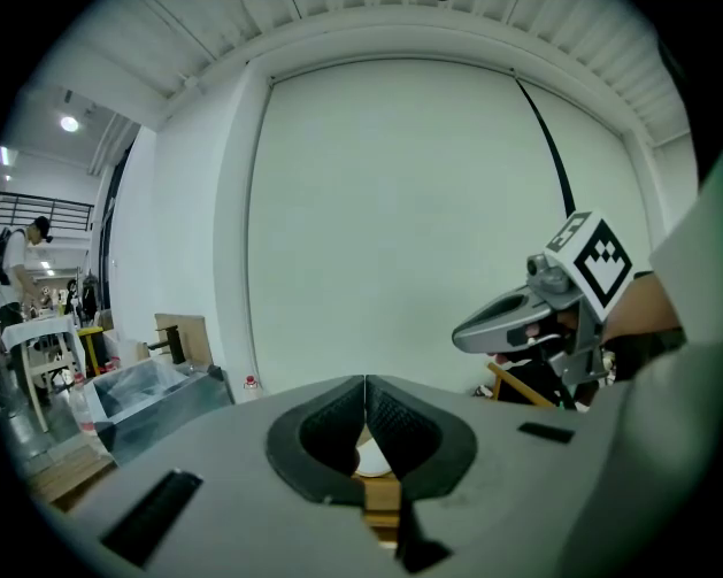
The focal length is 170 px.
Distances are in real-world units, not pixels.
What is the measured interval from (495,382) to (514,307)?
1.798 feet

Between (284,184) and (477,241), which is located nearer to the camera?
(477,241)

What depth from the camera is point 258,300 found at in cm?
74.0

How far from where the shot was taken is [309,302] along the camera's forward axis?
2.367 ft

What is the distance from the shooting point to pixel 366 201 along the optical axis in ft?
2.228

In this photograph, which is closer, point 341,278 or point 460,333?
point 460,333

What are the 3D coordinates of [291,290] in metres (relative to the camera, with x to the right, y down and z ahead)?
(-0.306, 0.005, 0.726)

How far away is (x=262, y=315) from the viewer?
740mm

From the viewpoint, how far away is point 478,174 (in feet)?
2.021

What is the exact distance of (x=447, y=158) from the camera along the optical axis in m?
0.627

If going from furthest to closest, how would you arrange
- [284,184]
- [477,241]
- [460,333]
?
1. [284,184]
2. [477,241]
3. [460,333]

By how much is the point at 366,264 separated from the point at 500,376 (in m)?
0.651

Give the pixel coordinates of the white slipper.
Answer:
(369, 457)

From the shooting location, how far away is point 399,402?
0.227 feet

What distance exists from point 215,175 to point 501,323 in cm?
104.6

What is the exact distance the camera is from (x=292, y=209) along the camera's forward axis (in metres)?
0.711

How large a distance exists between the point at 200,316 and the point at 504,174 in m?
1.547

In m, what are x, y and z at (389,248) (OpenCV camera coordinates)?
(0.111, -0.162, 0.682)
